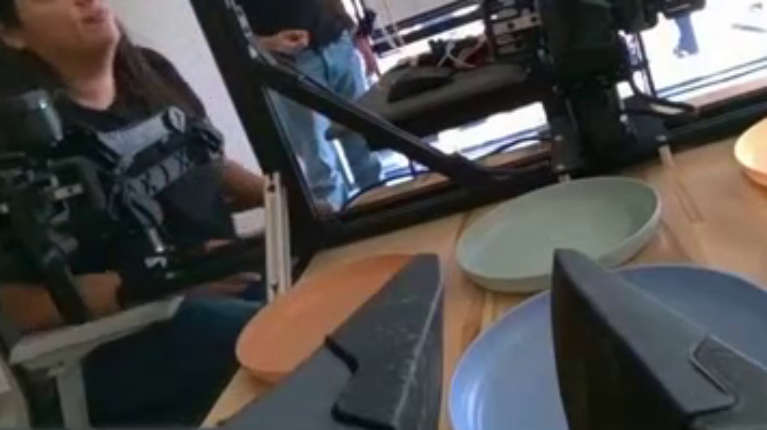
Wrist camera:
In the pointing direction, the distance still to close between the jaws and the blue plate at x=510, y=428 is 23 centimeters.
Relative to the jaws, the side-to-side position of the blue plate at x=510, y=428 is 4 centimeters right.
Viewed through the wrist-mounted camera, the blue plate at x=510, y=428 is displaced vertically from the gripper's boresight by 23 centimeters down.
